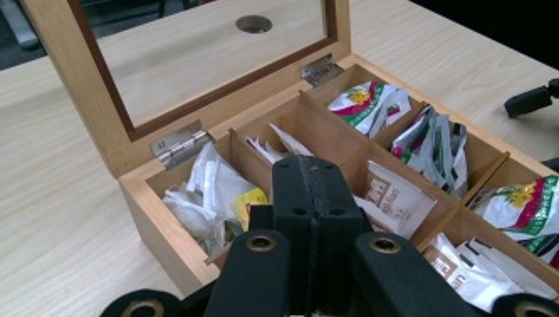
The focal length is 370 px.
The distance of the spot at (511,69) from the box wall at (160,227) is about 19 inches.
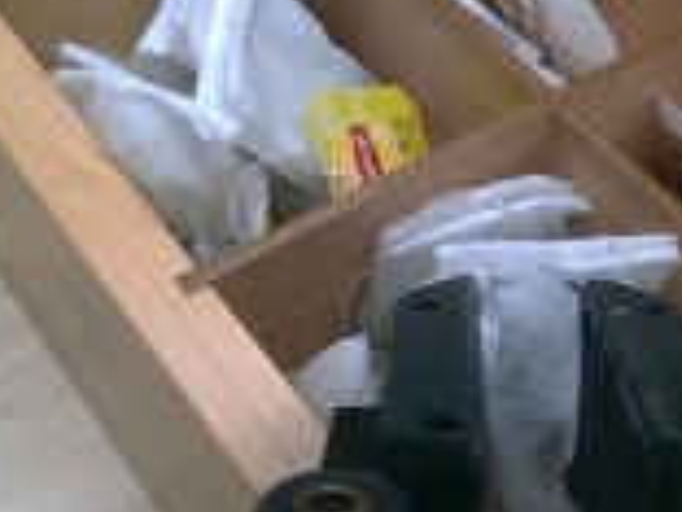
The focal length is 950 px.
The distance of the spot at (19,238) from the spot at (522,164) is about 4 inches.
